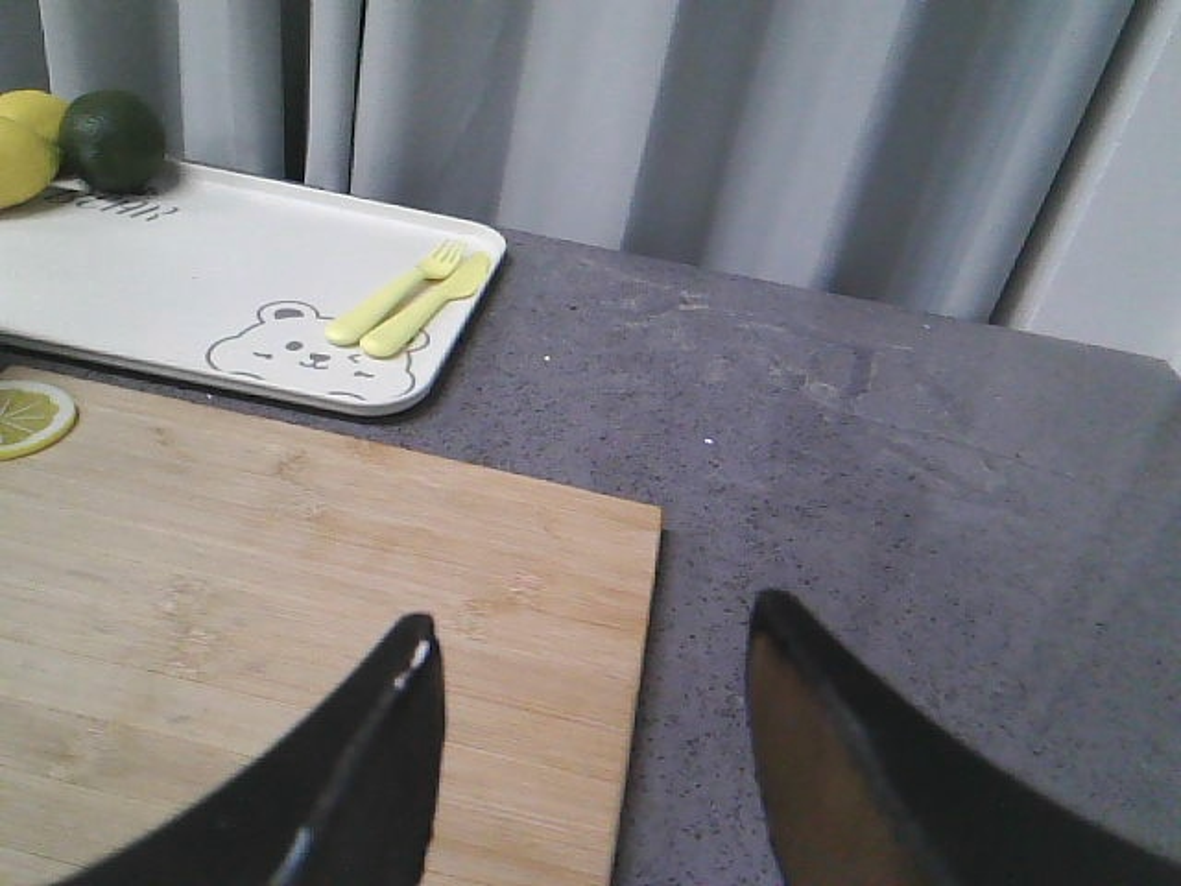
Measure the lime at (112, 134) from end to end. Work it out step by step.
Actual span: about 6.7 cm
Endpoints: (112, 91), (112, 191)
Span in pixels = 191 - 91 = 100 px
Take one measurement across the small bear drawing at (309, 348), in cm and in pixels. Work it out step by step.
Actual span: about 10.2 cm
Endpoints: (241, 332), (412, 373)
Span in pixels = sqrt((412 - 241)^2 + (373 - 332)^2) = 176 px
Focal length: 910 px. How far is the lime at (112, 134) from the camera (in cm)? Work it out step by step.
Distance from the camera = focal length * actual span / span in pixels = 910 * 6.7 / 100 = 61.0 cm
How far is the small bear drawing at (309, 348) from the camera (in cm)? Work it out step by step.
Distance from the camera = focal length * actual span / span in pixels = 910 * 10.2 / 176 = 52.7 cm
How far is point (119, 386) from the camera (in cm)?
47.0
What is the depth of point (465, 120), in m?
0.737
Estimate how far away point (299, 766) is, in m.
0.078
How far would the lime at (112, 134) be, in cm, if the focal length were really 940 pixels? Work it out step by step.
Distance from the camera = focal length * actual span / span in pixels = 940 * 6.7 / 100 = 63.0 cm
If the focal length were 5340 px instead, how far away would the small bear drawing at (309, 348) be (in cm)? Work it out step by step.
Distance from the camera = focal length * actual span / span in pixels = 5340 * 10.2 / 176 = 309.5 cm
